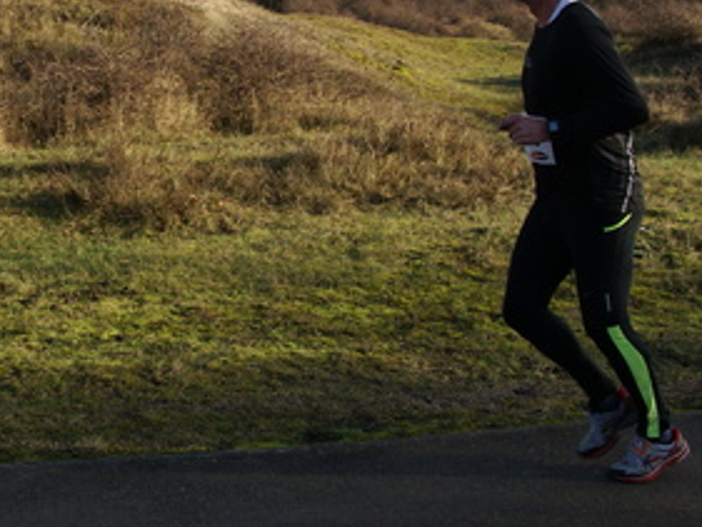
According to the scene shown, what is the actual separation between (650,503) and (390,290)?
3200 mm

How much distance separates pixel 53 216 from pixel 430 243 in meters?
3.07

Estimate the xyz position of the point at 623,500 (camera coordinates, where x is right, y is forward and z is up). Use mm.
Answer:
(909, 4066, -800)

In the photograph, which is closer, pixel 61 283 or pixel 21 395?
pixel 21 395

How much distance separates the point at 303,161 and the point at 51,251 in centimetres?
285

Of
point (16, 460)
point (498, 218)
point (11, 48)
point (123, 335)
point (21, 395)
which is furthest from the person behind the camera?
point (11, 48)

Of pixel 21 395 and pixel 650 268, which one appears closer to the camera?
pixel 21 395

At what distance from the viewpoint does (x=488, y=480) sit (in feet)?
13.6

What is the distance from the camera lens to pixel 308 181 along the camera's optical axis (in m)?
9.67

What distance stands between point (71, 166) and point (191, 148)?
5.77 ft

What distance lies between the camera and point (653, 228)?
8.63 m

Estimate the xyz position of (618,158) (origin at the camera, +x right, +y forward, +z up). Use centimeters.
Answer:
(93, 409, 38)

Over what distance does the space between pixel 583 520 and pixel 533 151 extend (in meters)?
1.27

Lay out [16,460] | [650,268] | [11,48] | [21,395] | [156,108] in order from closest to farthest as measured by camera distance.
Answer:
[16,460], [21,395], [650,268], [156,108], [11,48]

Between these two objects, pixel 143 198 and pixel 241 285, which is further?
pixel 143 198

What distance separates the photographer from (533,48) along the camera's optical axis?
4197 millimetres

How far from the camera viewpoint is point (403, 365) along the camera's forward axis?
578 cm

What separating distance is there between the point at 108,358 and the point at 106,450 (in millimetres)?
1453

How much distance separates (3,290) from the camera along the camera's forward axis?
6.97 m

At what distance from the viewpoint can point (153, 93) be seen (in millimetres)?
13357

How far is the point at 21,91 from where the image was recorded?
1298 centimetres

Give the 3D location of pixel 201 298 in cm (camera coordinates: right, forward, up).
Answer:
(-93, 692, -22)

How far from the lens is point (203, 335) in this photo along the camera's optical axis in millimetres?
6201
